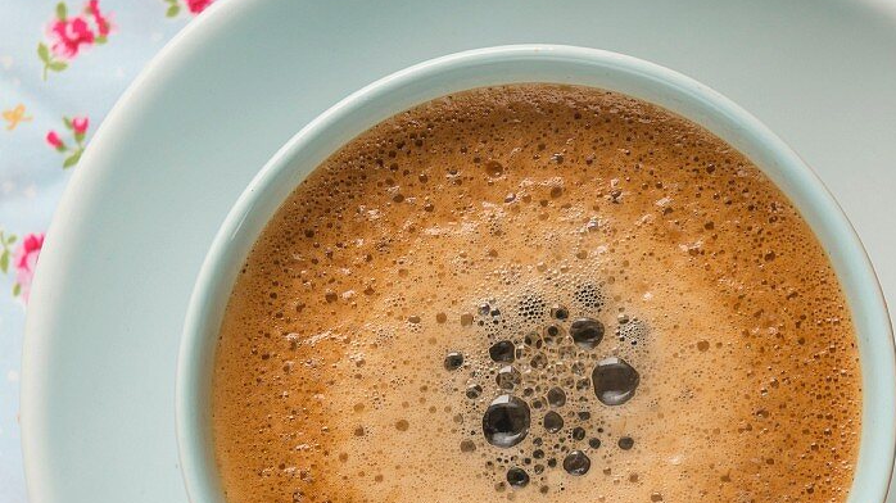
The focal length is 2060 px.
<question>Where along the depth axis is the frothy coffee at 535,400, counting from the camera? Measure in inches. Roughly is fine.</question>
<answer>11 in.</answer>
